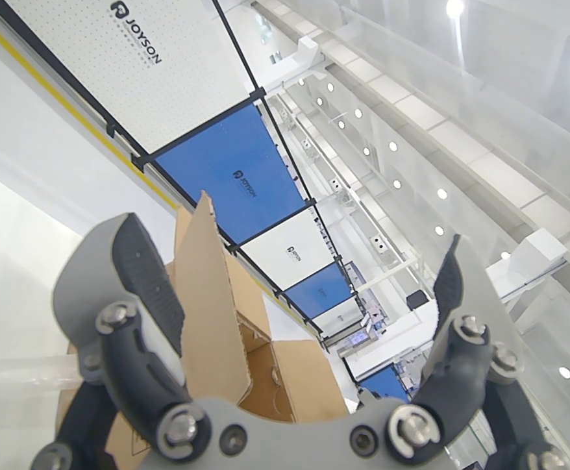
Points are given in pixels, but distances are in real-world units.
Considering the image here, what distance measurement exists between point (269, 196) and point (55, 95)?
6.266 ft

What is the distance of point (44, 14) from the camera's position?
169.7 centimetres

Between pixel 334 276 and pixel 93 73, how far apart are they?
3.731 metres

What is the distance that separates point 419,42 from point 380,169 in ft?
10.158

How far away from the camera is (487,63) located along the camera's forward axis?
4.761 metres

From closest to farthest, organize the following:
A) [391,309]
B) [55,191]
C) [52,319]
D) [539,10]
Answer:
[52,319] → [55,191] → [539,10] → [391,309]

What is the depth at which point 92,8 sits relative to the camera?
174.3cm

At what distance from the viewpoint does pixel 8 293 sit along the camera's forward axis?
359mm

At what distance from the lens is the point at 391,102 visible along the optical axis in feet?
21.771

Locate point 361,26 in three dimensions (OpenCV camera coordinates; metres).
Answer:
(1.739, -4.756, 6.670)

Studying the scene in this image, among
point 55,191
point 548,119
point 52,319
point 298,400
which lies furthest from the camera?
point 548,119

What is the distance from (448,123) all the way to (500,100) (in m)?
1.149

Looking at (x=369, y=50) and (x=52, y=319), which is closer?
(x=52, y=319)

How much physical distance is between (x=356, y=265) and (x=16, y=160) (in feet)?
22.147

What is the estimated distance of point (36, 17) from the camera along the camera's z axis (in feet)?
5.563

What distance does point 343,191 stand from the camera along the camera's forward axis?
25.093 feet

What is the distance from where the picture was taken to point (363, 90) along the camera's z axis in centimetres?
746.0

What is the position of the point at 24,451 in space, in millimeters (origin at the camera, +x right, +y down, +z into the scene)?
(-247, 205, 291)

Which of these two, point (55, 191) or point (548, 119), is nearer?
point (55, 191)

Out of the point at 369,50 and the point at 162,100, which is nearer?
the point at 162,100

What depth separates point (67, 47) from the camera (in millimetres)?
1848

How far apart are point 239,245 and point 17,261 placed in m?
3.223

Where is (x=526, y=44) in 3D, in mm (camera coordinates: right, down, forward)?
(3492, -2768, 4023)
